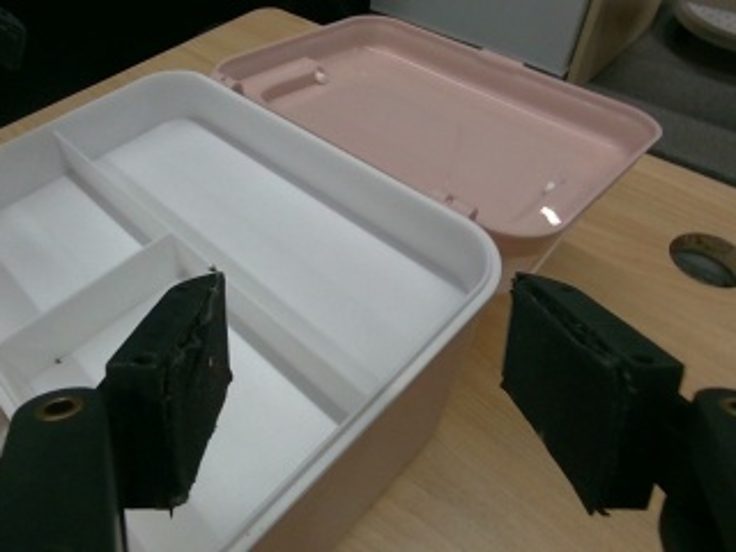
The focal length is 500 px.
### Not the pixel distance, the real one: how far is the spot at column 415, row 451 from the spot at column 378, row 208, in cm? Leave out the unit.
12.8

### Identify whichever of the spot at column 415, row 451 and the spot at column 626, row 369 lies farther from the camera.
spot at column 415, row 451

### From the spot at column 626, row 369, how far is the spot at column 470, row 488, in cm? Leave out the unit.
21.1

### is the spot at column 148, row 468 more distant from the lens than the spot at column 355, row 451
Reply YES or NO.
NO

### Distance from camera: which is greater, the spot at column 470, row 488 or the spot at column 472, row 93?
spot at column 472, row 93

